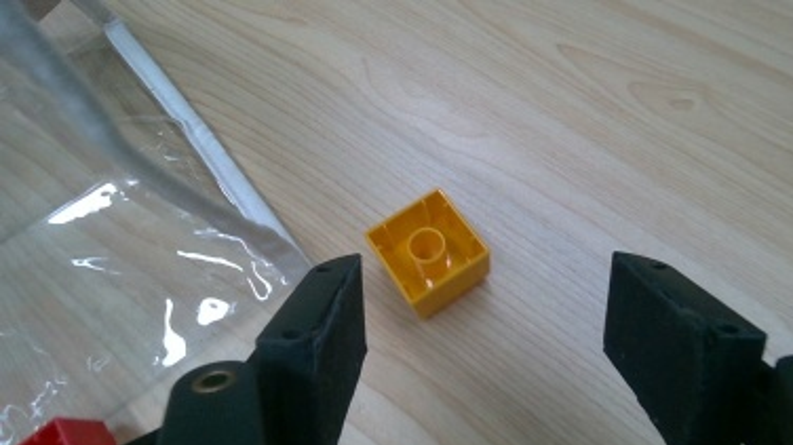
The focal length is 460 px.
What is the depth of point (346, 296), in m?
0.09
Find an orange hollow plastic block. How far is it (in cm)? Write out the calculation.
Pixel: (429, 247)
Endpoints: (404, 209), (460, 294)
Apparent size = sqrt((460 - 404)^2 + (294 - 209)^2) = 102 px
True size: about 3.5 cm
Distance from the camera = focal length * true size / apparent size = 460 * 3.5 / 102 = 15.8 cm
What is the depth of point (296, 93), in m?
0.22
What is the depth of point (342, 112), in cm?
21.1
